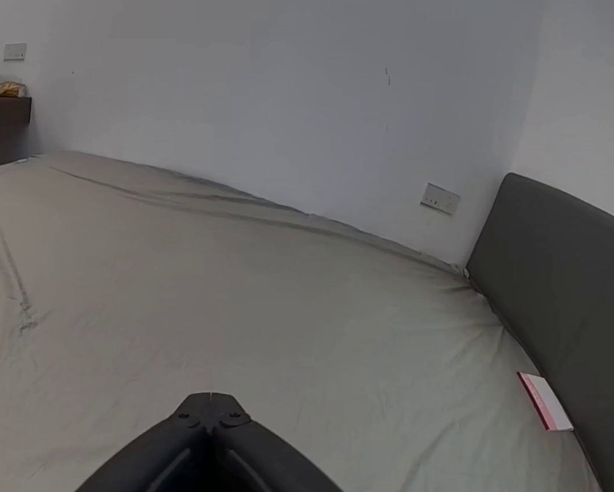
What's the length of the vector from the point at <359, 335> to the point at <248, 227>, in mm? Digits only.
516
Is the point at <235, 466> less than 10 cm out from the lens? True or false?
true
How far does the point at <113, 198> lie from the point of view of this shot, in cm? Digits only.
88.1
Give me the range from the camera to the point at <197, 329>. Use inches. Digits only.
20.3
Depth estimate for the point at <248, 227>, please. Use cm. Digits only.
102.2
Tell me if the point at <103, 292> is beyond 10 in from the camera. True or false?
true
